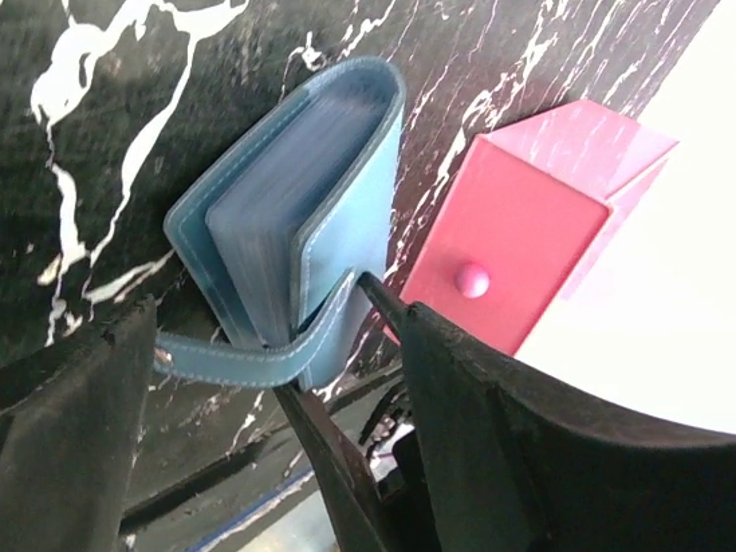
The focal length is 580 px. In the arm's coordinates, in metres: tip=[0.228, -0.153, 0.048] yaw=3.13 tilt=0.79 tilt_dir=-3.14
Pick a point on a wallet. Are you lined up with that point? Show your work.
Wallet: pixel (276, 227)
Going straight down, the gripper lands at: (218, 261)
Error right in the image: about 0.010 m
Error up in the image: about 0.016 m
Image right, in the arm's axes = (cos(yaw), sin(yaw)) = (cos(3.13), sin(3.13)) = (-1.000, 0.012)
Image up, in the arm's axes = (-sin(yaw), cos(yaw)) = (-0.012, -1.000)
Move = error right * image right + error up * image up = 0.010 * (-1.000, 0.012) + 0.016 * (-0.012, -1.000) = (-0.010, -0.016) m
New position = tip + move = (0.228, -0.153) + (-0.010, -0.016) = (0.218, -0.169) m
Distance to move = sqrt((-0.010)^2 + (-0.016)^2) = 0.019 m
Lined up (within 0.02 m)? 0.019 < 0.02, so yes
